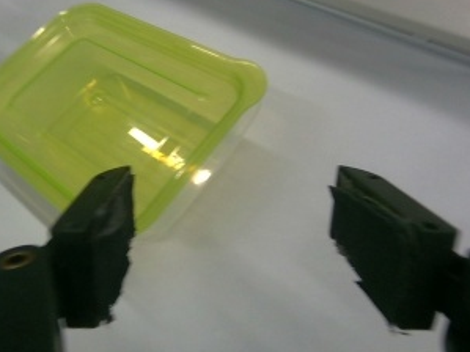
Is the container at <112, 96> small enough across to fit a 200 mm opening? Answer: yes
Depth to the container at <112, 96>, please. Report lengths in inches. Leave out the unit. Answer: 9.1
